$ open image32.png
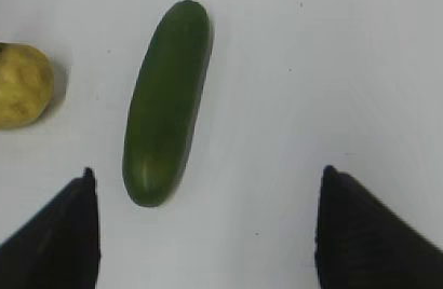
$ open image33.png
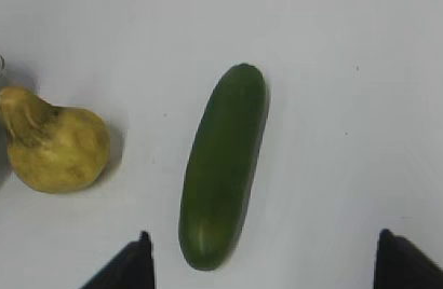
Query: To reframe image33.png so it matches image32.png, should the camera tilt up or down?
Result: down
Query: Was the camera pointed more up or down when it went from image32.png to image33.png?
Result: up
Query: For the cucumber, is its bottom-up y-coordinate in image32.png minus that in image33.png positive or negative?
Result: positive
